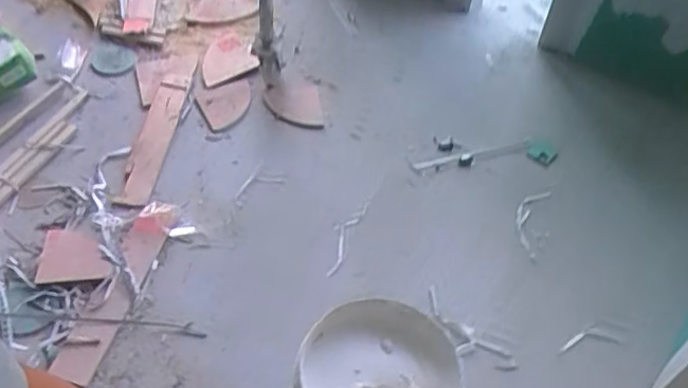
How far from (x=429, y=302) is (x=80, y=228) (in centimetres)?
95.1

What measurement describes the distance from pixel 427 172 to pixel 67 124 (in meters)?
1.124

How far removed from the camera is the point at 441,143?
6.733 feet

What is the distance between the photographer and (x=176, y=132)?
6.863 feet

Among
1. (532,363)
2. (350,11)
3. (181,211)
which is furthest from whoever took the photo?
(350,11)

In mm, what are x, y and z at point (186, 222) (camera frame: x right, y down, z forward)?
(-436, 79, 1800)

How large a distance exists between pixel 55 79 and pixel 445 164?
4.175ft

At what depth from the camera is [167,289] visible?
166.6 centimetres

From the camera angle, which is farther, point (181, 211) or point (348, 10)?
point (348, 10)

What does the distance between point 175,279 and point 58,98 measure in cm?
79.8

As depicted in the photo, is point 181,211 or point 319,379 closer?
point 319,379

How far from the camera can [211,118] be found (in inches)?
81.39

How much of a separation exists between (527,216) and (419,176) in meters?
0.342

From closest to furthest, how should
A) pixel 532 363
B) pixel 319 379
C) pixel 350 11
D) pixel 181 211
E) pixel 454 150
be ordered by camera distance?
pixel 319 379 → pixel 532 363 → pixel 181 211 → pixel 454 150 → pixel 350 11

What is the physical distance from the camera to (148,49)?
7.317ft

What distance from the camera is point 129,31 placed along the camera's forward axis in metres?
2.276

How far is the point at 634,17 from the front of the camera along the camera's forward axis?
190.4 cm

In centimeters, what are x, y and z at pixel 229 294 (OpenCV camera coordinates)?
(-30.1, 26.4, 170.5)

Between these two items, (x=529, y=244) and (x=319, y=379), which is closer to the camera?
(x=319, y=379)

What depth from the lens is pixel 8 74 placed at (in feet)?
6.455

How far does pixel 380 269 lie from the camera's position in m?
1.782

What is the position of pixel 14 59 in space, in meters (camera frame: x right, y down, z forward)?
(-1.013, -0.413, 1.982)

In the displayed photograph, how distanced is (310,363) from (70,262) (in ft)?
2.624
